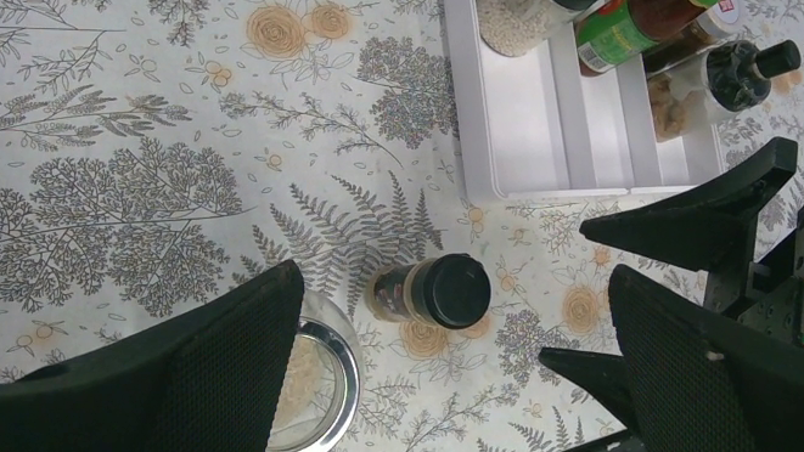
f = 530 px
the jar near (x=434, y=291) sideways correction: left 1.4 cm
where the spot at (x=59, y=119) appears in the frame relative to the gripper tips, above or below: above
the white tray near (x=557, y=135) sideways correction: right 8.5 cm
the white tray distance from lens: 46.7 cm
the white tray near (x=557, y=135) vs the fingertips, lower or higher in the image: higher
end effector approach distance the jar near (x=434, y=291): 6.1 cm
